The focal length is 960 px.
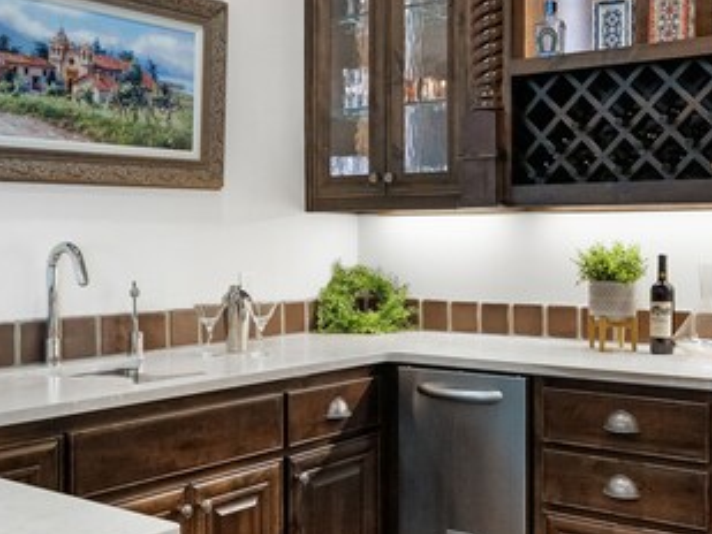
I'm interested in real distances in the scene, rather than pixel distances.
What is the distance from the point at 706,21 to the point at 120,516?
238 cm

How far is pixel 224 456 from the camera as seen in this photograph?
2.57m

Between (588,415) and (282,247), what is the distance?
4.68ft

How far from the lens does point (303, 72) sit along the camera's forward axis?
147 inches

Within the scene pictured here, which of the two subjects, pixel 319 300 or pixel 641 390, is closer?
pixel 641 390

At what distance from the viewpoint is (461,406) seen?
2.88 metres

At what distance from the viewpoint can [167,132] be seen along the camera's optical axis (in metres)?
3.15

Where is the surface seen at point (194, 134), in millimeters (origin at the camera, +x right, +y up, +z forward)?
(-536, 444, 3240)

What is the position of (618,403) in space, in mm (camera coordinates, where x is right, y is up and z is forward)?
(727, -379, 2619)

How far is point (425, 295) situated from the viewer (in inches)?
149

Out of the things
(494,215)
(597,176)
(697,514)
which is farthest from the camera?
(494,215)

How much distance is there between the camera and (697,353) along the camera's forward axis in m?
2.89

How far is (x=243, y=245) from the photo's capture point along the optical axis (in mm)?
3482

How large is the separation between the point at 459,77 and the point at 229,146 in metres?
0.85

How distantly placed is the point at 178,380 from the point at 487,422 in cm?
92

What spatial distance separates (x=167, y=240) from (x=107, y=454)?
1067 mm

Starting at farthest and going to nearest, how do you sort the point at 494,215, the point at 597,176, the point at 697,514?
the point at 494,215 > the point at 597,176 > the point at 697,514

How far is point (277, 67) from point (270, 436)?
1.54m

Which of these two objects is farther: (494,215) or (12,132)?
(494,215)

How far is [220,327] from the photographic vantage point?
3.42 m

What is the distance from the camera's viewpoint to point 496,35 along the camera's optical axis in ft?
10.3

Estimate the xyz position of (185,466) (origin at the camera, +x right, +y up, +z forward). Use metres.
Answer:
(-0.43, -0.50, 2.47)

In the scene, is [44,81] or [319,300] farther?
[319,300]
